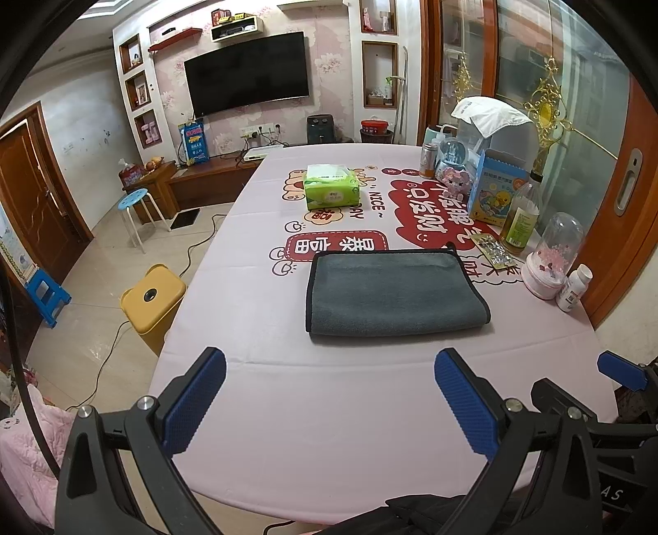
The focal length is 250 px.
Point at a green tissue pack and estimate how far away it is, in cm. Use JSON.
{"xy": [331, 189], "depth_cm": 58.5}
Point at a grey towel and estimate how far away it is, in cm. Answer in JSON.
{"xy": [393, 290], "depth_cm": 42.0}
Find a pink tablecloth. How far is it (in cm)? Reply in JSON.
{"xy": [329, 412], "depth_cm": 30.2}
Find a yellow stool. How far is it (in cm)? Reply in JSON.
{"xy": [152, 296], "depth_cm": 85.8}
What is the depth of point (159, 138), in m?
1.895
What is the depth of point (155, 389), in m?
0.318
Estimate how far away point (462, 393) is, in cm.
8.2
